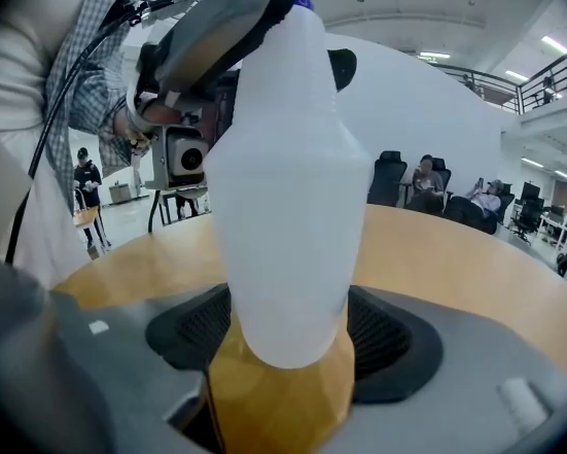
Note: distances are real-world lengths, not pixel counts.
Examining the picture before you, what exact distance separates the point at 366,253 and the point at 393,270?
5.9 cm

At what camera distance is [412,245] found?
26.2cm

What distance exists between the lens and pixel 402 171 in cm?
152.3

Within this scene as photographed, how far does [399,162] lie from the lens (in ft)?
5.075

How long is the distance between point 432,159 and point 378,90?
3.840ft

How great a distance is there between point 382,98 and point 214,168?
2.492 metres

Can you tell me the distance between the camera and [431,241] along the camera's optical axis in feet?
0.852

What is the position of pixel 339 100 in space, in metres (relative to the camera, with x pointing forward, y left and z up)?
(1.711, -0.778, 1.798)

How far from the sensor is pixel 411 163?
1.511 m

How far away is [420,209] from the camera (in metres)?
1.244

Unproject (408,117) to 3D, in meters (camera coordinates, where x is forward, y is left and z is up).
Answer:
(1.333, -1.576, 1.362)

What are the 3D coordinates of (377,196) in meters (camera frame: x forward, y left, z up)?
(1.744, -1.188, 0.379)

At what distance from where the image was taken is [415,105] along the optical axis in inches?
47.96

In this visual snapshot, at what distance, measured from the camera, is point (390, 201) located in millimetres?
1633

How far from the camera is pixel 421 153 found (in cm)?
140.0
